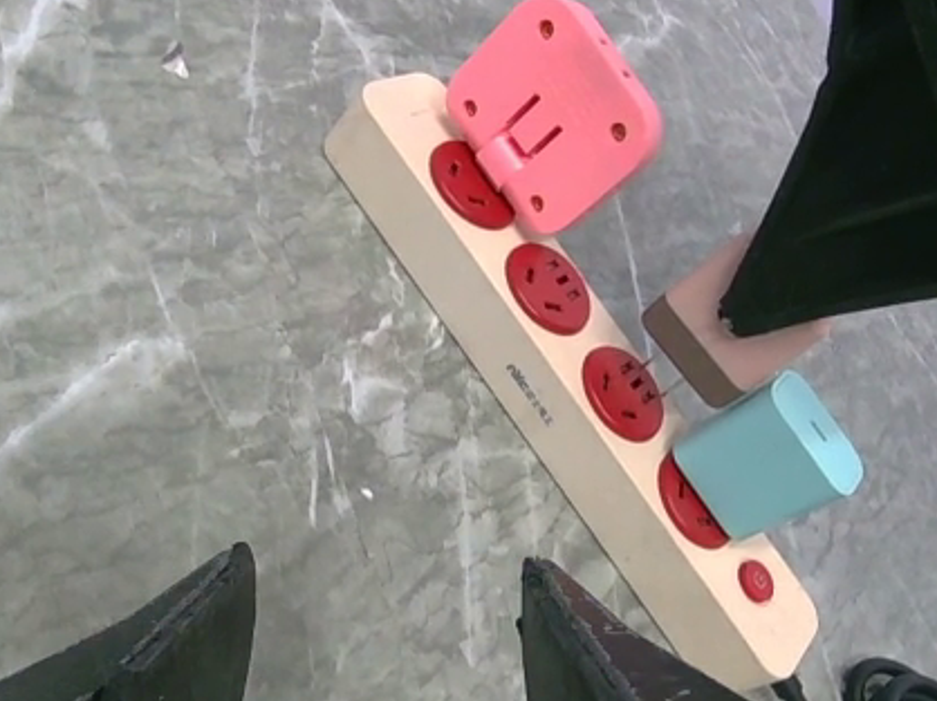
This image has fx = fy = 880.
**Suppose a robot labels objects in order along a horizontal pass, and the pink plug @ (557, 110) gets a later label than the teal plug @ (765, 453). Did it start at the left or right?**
right

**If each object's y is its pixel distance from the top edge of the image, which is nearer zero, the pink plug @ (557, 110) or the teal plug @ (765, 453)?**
the pink plug

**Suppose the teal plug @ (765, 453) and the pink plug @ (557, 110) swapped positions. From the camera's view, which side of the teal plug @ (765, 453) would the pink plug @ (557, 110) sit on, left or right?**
right

